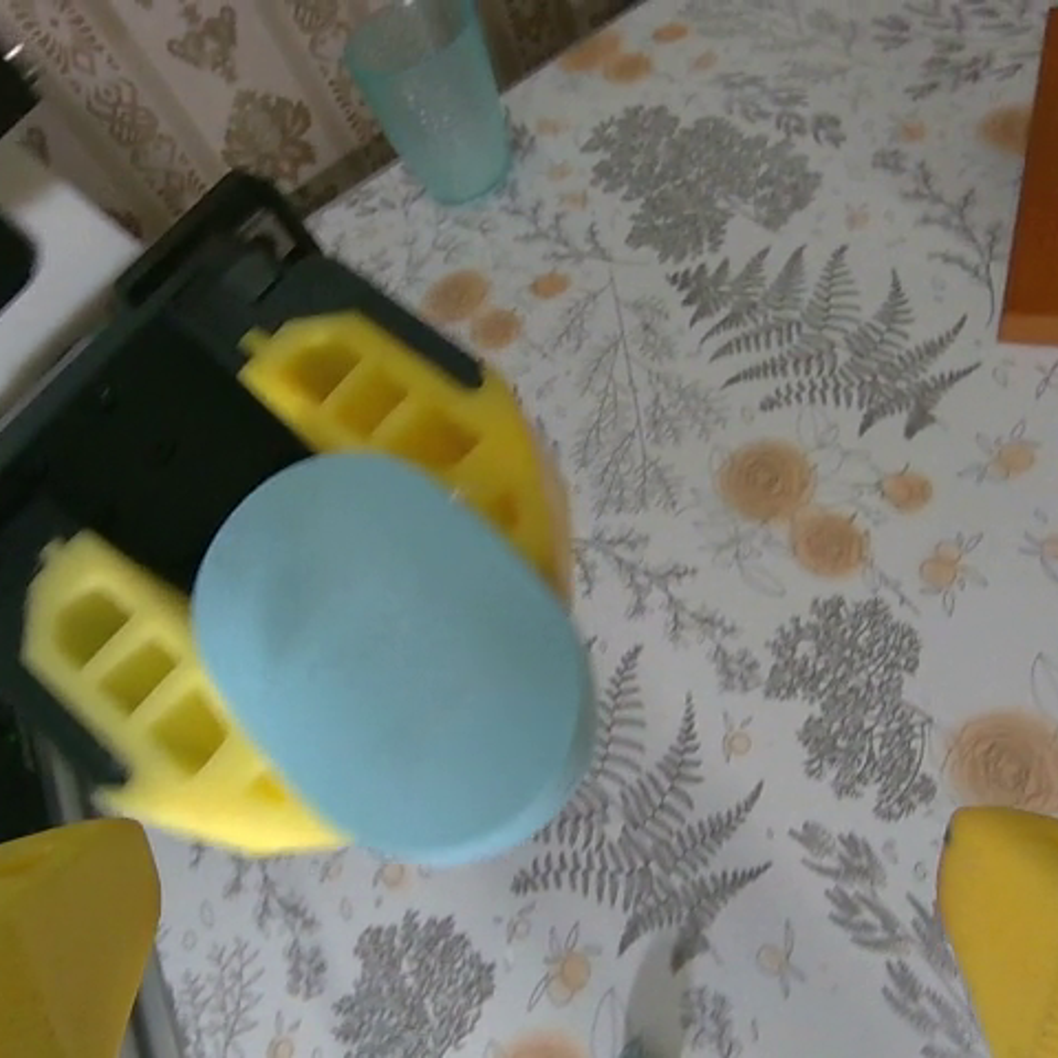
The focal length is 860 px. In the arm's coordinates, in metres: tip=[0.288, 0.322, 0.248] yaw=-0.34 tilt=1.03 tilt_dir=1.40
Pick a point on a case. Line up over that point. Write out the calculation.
Case: at (395, 662)
Spot straight below the gripper: (737, 1001)
Offset right in the image ~ -0.017 m
Offset up in the image ~ 0.023 m
Image right, in the arm's axes = (cos(yaw), sin(yaw)) = (cos(-0.34), sin(-0.34)) = (0.943, -0.333)
Image up, in the arm's axes = (-sin(yaw), cos(yaw)) = (0.333, 0.943)
Move = offset right * image right + offset up * image up = -0.017 * (0.943, -0.333) + 0.023 * (0.333, 0.943) = (-0.008, 0.027) m
Goal = tip + move = (0.288, 0.322) + (-0.008, 0.027) = (0.280, 0.349) m
Length of the move = sqrt((-0.008)**2 + 0.027**2) = 0.028 m
Lined up to begin with (within 0.02 m)? 0.028 >= 0.02, so no
